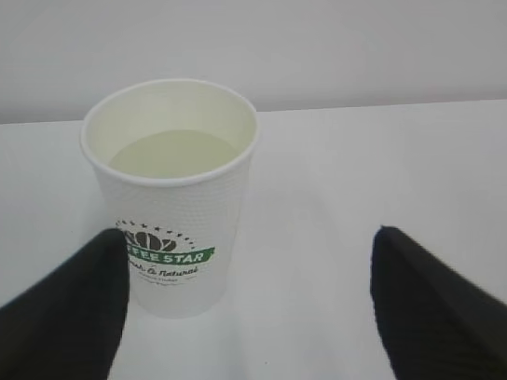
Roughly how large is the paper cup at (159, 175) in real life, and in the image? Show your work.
Physical span ≈ 12.4 cm
Edge pixels: (134, 294), (181, 79)
Span in pixels = √((181 - 134)² + (294 - 79)²) = 220 px
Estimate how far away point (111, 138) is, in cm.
23.1
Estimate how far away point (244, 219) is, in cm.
32.8
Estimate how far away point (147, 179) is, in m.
0.184
